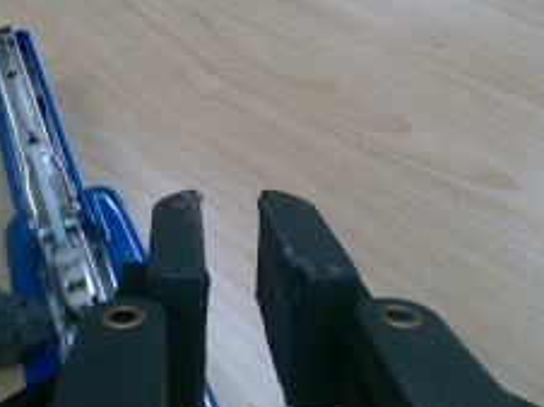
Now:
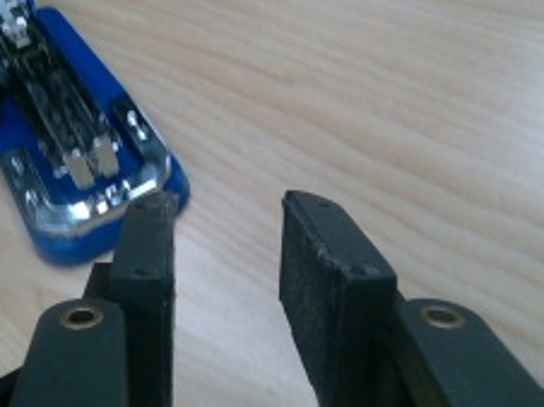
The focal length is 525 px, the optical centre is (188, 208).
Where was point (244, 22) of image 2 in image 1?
hidden
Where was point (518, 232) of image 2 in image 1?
out of view
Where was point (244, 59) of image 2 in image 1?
hidden
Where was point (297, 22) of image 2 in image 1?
[390, 248]
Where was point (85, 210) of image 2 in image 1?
out of view
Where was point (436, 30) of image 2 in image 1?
out of view
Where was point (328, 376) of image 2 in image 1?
on the gripper
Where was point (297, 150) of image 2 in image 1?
out of view
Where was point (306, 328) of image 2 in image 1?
on the gripper
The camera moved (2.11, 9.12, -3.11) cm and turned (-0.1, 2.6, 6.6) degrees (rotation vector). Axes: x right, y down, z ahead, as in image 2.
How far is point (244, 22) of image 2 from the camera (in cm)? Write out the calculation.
Match in image 1: hidden, so can't triangulate
Estimated depth ≈ 24.3 cm
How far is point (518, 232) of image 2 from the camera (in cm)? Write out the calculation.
Match in image 1: out of view, so can't triangulate
Estimated depth ≈ 16.7 cm
